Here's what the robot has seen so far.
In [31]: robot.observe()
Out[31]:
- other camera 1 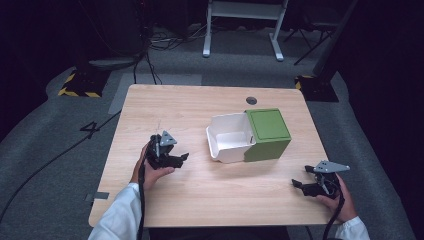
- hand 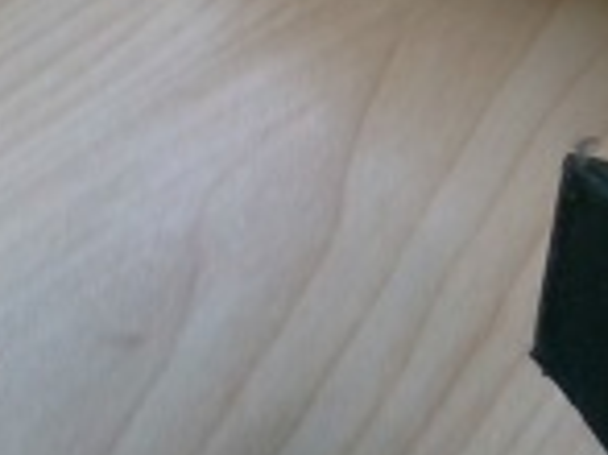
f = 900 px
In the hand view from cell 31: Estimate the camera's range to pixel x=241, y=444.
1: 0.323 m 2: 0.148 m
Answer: 2
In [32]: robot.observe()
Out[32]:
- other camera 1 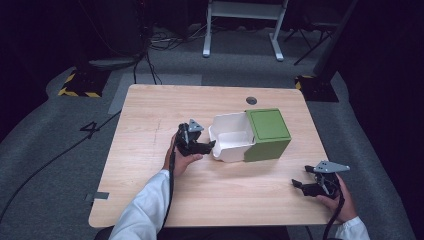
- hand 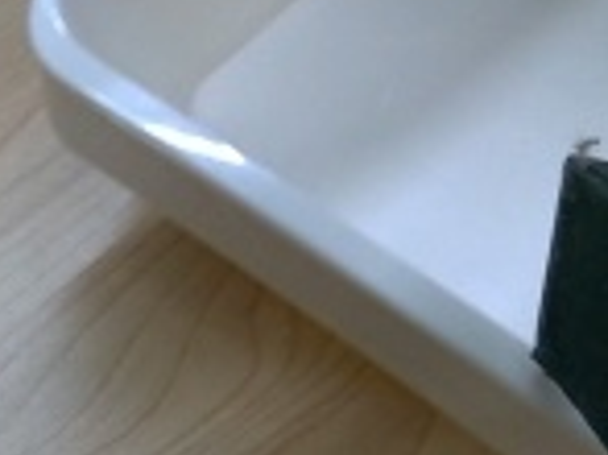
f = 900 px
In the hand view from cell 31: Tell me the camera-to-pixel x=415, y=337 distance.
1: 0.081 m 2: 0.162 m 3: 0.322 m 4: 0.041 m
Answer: 2
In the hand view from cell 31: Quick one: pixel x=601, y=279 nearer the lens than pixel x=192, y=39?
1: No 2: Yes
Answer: 2
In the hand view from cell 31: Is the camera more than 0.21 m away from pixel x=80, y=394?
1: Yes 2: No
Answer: 2
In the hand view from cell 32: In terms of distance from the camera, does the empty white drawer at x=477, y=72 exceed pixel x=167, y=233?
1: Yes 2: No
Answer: 1
